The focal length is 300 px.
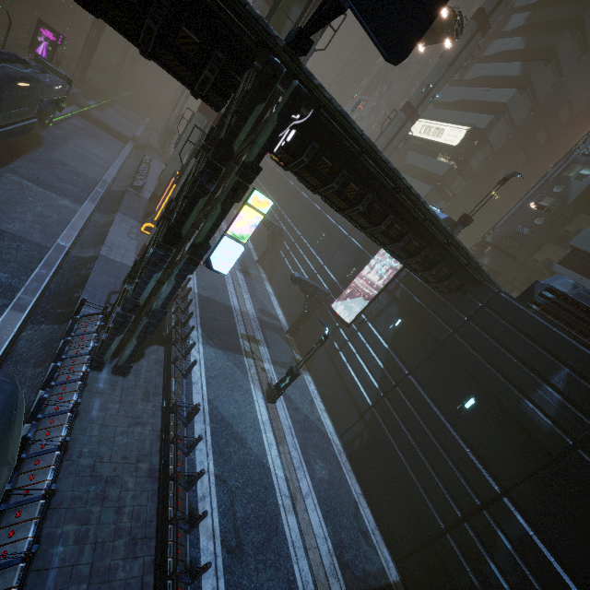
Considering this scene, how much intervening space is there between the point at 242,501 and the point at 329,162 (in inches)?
484

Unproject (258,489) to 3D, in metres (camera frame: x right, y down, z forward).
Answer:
(-1.45, 7.79, 11.78)

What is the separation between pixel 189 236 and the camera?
1177 cm

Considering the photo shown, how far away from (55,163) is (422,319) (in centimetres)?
3037

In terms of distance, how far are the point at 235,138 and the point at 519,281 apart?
88.6 feet

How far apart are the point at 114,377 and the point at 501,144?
4348 centimetres

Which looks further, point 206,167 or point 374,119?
point 374,119

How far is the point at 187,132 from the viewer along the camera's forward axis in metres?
24.9

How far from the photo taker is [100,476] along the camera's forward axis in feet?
29.0

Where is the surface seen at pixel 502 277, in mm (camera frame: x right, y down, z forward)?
(18344, -1586, 26031)

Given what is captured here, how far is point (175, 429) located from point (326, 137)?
435 inches

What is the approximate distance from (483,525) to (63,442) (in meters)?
14.7

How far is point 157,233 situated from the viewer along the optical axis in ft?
38.1

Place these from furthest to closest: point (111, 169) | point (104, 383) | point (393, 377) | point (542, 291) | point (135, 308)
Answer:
point (111, 169) → point (393, 377) → point (542, 291) → point (104, 383) → point (135, 308)

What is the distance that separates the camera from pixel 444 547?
472 inches

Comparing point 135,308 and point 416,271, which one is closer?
point 135,308

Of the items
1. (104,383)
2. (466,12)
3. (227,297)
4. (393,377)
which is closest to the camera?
(104,383)

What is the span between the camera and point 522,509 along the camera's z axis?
35.7ft

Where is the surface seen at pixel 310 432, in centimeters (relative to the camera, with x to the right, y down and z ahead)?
(85, 772, 1652)

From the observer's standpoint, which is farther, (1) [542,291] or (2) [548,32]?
(2) [548,32]

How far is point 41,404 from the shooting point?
8.41 meters

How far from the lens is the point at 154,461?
33.2ft

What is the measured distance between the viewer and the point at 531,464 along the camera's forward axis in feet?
36.6
